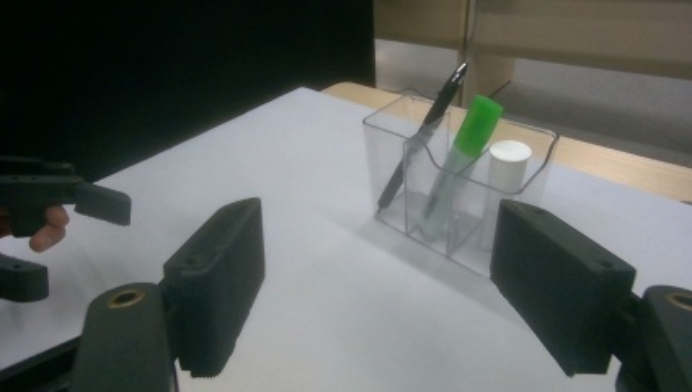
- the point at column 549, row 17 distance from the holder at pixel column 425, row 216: 150.1 centimetres
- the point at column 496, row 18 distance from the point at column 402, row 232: 153.6 centimetres
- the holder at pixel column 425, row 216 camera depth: 28.5 centimetres
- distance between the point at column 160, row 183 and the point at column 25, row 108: 77.6 centimetres
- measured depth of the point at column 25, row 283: 18.4 centimetres
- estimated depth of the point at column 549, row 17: 137.5 centimetres
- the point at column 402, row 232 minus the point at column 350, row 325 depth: 6.6 centimetres
